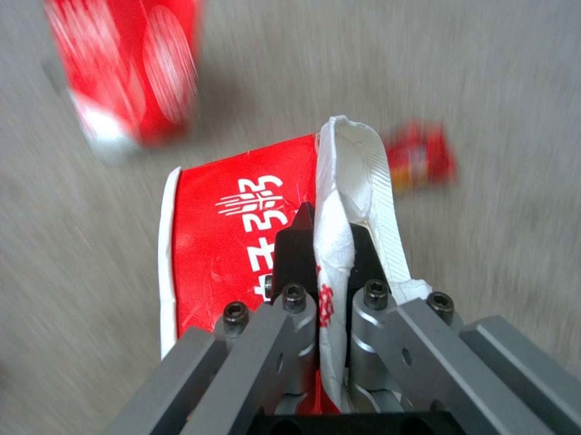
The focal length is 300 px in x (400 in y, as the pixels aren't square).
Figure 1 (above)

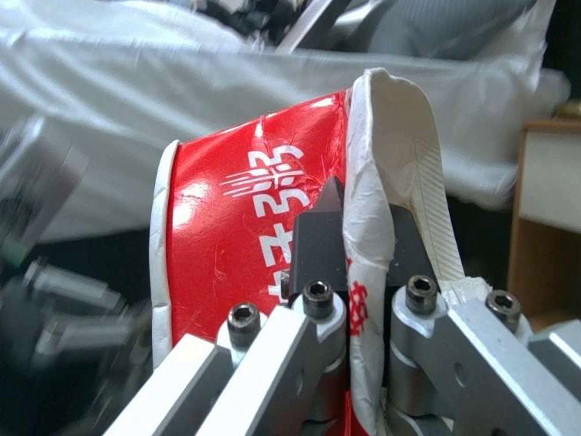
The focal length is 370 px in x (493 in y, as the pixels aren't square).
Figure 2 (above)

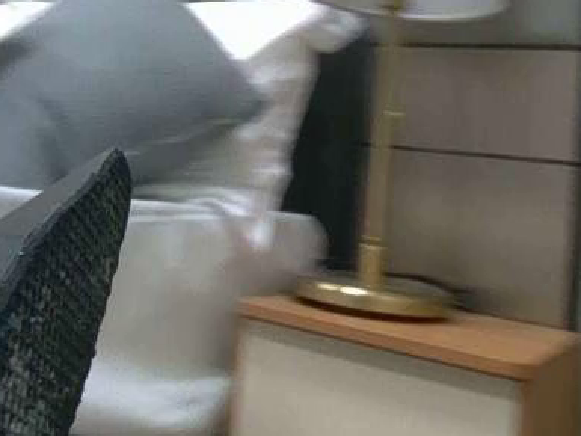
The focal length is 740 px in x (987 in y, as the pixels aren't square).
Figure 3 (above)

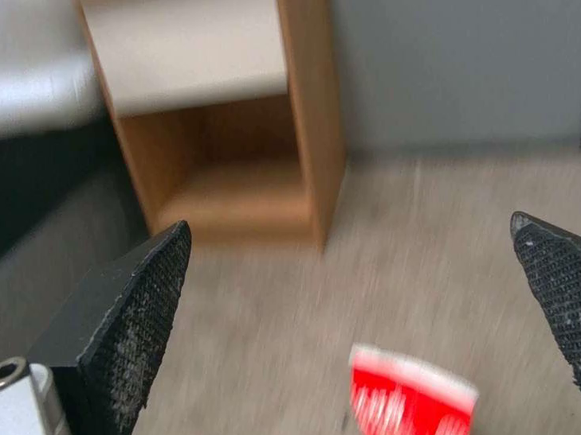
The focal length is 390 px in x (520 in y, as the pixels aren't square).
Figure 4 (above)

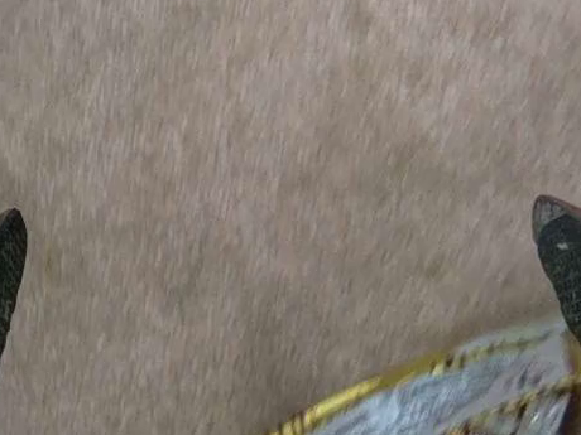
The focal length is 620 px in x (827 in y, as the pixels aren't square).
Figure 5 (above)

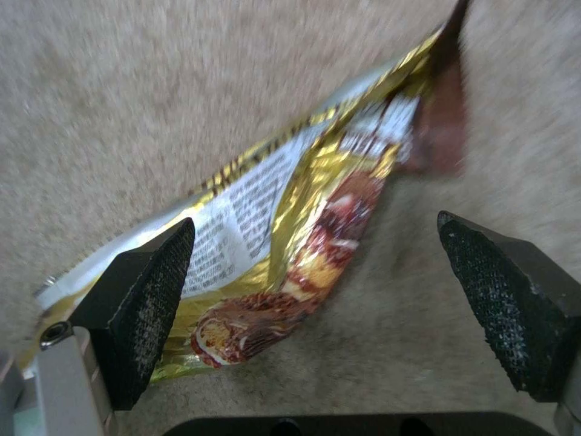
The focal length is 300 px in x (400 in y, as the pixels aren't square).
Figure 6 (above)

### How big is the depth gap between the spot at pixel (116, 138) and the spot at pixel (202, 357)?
39 mm

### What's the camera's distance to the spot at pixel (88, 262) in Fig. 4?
821 mm

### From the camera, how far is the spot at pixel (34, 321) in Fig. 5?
240 mm

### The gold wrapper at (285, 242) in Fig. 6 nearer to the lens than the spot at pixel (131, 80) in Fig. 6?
yes

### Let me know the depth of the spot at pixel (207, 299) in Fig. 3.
901 mm

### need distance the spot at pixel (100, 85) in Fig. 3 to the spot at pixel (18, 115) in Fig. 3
81 mm

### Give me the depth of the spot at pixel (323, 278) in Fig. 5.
239 mm

